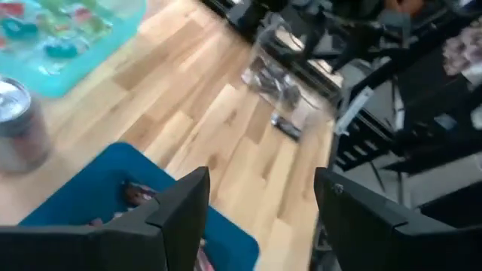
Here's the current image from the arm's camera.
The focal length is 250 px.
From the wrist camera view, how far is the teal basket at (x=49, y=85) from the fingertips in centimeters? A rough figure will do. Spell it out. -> Thirty-eight centimetres
